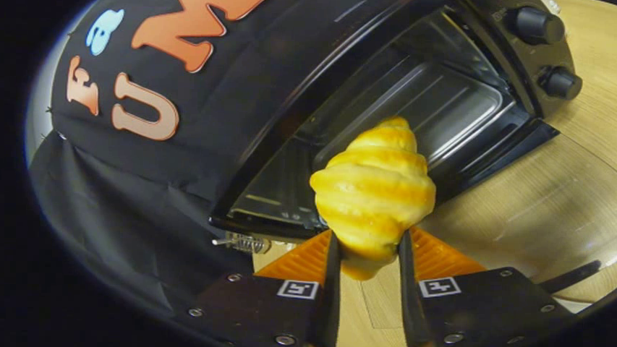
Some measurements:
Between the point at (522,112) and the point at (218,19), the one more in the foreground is the point at (522,112).
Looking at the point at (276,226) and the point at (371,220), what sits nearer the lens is the point at (371,220).
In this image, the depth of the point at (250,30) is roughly 399 millimeters.
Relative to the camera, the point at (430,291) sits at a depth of 64 millimeters.
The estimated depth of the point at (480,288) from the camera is 56 millimeters.
